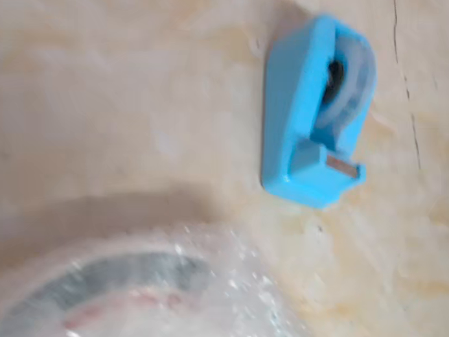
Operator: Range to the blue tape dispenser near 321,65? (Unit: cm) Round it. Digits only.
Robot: 25
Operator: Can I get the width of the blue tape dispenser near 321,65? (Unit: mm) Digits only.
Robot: 60
